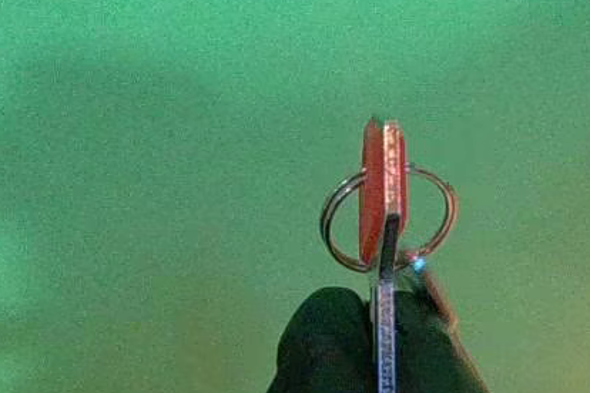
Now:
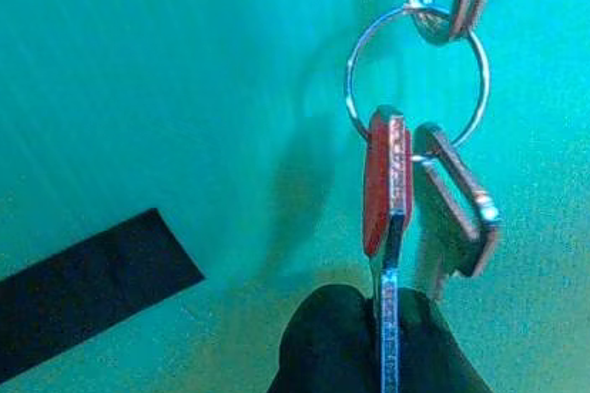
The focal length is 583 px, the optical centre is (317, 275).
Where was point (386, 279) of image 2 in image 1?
moved
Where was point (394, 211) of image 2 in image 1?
moved
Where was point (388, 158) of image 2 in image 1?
moved
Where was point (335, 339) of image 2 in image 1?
on the gripper
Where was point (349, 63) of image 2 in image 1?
moved
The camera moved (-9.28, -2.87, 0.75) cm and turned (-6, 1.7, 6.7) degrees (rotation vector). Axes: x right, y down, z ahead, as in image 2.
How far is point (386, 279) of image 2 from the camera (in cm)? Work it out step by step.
Same point in image 1: it moved, so can't triangulate
Depth ≈ 7.7 cm
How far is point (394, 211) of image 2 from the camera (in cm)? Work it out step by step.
Same point in image 1: it moved, so can't triangulate
Depth ≈ 7.6 cm
